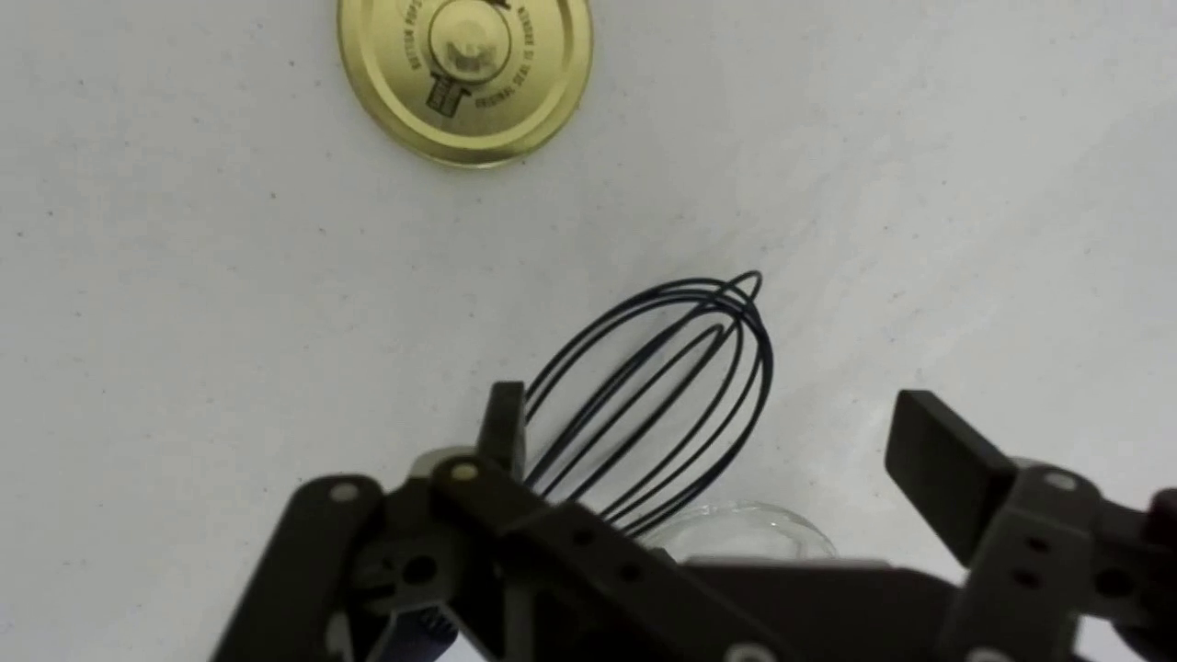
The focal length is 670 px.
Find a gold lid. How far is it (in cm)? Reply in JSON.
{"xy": [467, 67], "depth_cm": 17.6}
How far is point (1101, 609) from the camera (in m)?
0.117
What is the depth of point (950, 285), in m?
0.241
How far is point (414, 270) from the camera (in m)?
0.199
